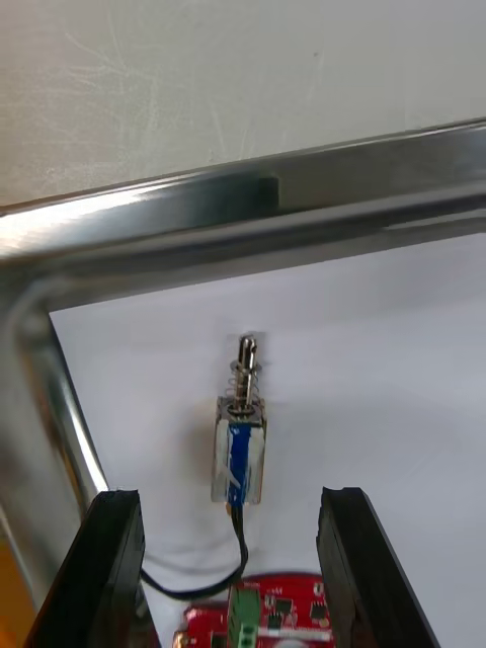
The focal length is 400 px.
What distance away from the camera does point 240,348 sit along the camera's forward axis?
0.12 m

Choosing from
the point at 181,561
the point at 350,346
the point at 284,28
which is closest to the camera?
the point at 284,28

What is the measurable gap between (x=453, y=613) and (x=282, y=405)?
117 millimetres

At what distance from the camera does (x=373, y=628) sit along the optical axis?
0.219 ft

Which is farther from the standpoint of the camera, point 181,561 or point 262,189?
point 181,561

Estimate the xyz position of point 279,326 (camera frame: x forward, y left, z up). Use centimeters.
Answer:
(12.3, -1.4, -0.4)

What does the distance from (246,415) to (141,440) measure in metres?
0.04

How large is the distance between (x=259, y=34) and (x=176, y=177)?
0.05 meters

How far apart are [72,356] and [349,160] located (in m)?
0.10

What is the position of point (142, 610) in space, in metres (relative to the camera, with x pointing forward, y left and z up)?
(0.151, 0.035, -0.114)

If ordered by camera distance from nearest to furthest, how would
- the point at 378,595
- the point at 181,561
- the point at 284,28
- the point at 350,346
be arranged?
the point at 378,595
the point at 284,28
the point at 350,346
the point at 181,561

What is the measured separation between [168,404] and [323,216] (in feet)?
0.25

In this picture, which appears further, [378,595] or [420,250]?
[420,250]

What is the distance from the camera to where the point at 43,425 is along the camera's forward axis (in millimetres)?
121

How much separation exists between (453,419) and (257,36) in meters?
0.13

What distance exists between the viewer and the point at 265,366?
4.96 inches

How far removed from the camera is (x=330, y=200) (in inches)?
3.34

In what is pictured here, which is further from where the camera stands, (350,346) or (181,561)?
(181,561)

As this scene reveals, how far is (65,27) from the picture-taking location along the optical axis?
0.335ft

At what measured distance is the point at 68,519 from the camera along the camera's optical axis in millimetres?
129

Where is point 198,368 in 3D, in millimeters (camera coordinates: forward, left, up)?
(125, 11, -17)

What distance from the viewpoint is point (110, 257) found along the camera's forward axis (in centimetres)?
10.3

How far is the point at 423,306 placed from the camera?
0.401 feet
